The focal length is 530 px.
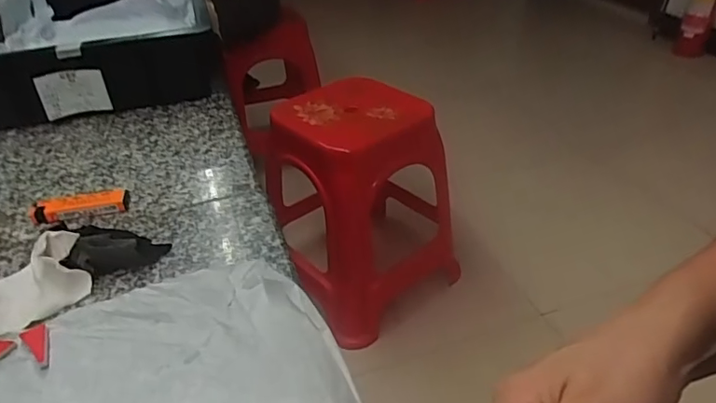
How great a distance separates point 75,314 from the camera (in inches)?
14.45

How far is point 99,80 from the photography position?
618 millimetres

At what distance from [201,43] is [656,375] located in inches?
22.26

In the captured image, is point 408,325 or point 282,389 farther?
point 408,325

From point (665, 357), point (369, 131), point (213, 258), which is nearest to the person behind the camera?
point (665, 357)

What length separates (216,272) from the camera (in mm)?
389

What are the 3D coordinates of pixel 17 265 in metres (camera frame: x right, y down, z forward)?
(-0.269, 0.050, 0.422)

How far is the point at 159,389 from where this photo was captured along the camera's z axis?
320mm

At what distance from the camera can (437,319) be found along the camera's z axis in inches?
54.36

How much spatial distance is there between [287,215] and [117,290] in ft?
3.916

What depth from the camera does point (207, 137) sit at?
589 millimetres

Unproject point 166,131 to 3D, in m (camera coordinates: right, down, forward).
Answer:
(-0.217, -0.080, 0.606)

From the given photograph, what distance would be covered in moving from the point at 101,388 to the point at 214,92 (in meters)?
0.437

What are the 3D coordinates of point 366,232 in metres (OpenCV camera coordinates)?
(0.021, 0.074, 1.269)

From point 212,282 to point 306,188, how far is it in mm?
1043

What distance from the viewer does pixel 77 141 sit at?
0.598 meters

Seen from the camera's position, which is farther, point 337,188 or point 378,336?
point 378,336

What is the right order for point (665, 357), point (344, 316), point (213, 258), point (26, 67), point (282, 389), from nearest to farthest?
point (665, 357), point (282, 389), point (213, 258), point (26, 67), point (344, 316)

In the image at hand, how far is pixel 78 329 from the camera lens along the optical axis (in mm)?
360

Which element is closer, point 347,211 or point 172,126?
point 172,126

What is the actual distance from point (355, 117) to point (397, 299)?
47.8cm

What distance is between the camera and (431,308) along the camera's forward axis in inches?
55.13

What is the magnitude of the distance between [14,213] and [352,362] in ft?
2.882
